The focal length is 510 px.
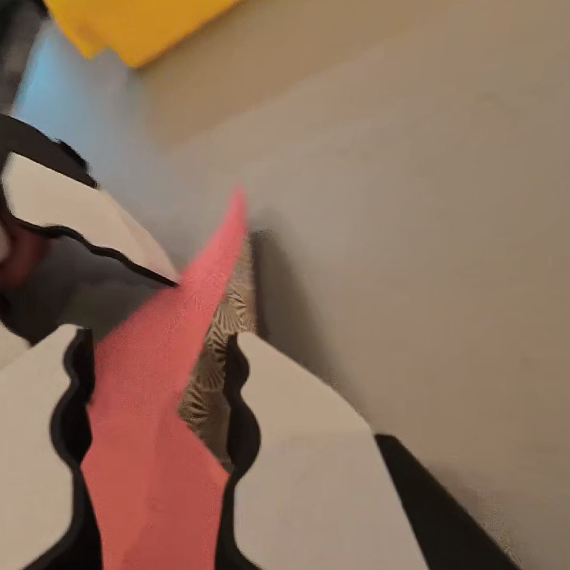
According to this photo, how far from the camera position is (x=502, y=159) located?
21.0cm

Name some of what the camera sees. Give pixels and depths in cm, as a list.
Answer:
- paper (149, 481): 19.1 cm

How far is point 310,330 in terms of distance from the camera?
20.2 cm

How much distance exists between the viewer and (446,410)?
16.5 cm

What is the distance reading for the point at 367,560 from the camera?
69 mm

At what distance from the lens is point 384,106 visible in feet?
0.83
